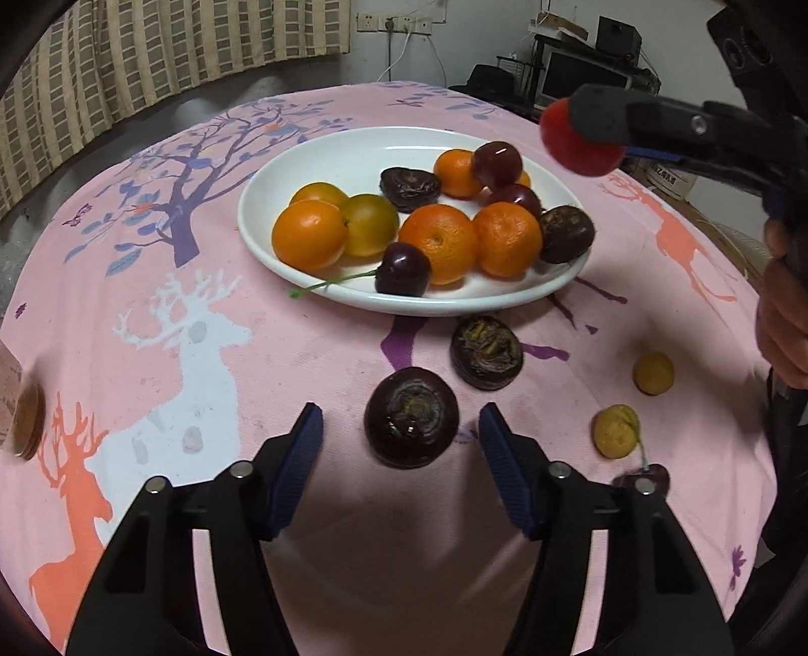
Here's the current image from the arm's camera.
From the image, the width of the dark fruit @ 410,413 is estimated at 39 mm.
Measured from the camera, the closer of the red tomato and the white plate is the red tomato.
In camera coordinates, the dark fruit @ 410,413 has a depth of 110 mm.
